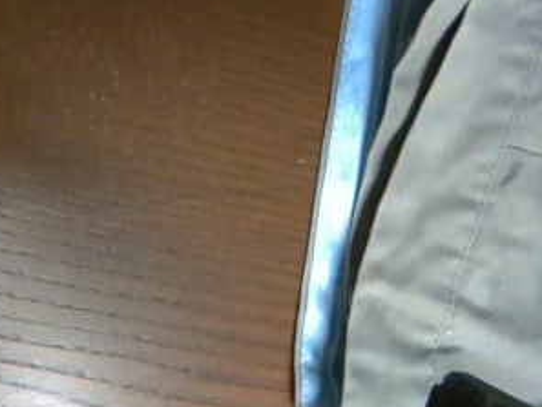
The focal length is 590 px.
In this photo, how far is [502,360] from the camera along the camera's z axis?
25.4 cm

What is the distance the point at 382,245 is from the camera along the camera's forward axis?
22.4 cm

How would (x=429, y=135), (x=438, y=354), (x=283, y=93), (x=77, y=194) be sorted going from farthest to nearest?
1. (x=438, y=354)
2. (x=429, y=135)
3. (x=283, y=93)
4. (x=77, y=194)

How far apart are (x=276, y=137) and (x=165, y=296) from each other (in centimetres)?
6.5

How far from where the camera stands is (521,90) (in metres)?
0.229

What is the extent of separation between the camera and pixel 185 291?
20.1 centimetres

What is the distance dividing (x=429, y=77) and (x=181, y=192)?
9.3 cm

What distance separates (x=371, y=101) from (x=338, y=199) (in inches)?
1.36

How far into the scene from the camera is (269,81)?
0.197m

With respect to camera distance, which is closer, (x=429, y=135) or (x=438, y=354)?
(x=429, y=135)

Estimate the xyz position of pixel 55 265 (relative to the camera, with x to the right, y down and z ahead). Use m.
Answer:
(-0.069, 0.020, 0.181)

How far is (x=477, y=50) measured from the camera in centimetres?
21.8

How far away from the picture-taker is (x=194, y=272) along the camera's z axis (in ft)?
0.658

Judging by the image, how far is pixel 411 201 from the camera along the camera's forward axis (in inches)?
8.92

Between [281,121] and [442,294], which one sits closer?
[281,121]

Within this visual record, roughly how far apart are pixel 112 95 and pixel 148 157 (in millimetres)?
23

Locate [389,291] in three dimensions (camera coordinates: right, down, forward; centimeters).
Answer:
(4.2, 3.2, 22.9)

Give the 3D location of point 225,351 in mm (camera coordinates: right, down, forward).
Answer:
(-17, 52, 211)

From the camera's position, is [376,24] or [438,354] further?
[438,354]

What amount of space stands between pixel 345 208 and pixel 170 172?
0.063 m

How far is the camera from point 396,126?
21.3 cm

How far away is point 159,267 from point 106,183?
0.111 feet

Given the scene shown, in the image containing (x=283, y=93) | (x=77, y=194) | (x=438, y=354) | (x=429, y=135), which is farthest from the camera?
(x=438, y=354)
